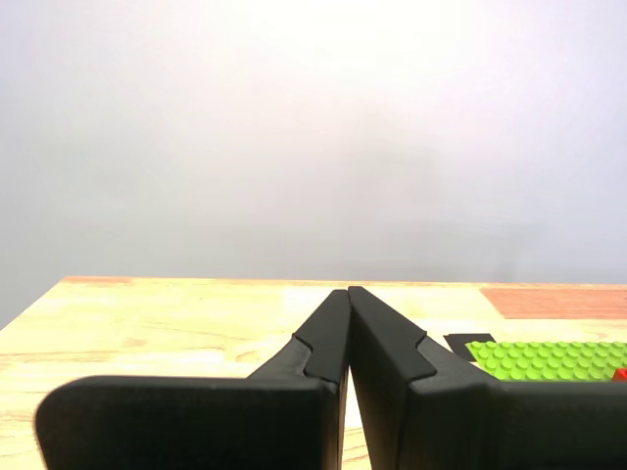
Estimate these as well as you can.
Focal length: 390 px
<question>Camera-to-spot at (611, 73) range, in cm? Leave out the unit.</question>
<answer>95.1</answer>
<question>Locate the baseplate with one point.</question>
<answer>(550, 357)</answer>
